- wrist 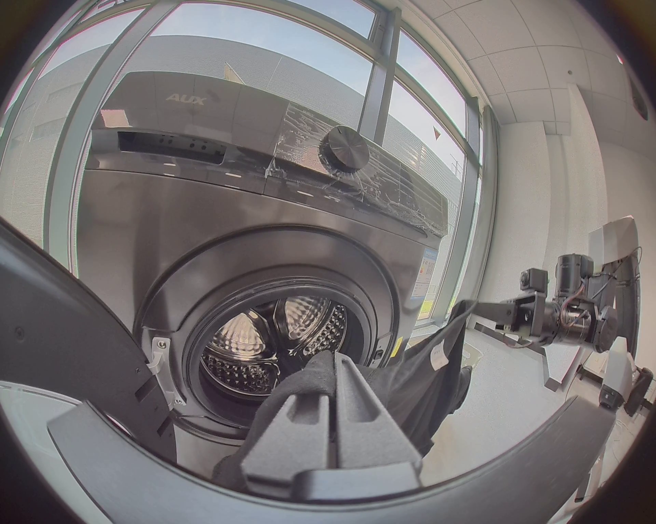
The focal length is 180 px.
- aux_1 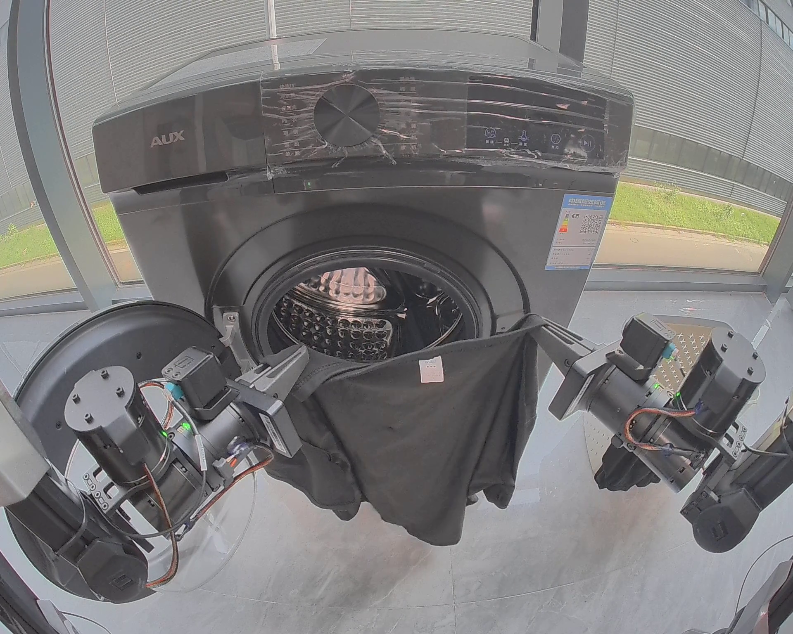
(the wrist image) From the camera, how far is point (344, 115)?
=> About 83.0 centimetres.
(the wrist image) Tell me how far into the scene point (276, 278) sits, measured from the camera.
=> Close to 21.0 centimetres.
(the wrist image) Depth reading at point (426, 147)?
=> Looks like 118.4 centimetres.
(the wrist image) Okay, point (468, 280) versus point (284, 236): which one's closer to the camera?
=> Closer: point (284, 236)
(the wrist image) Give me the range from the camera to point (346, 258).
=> Around 24.9 centimetres.
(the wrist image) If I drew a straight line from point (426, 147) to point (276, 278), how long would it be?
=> About 162.1 centimetres apart.
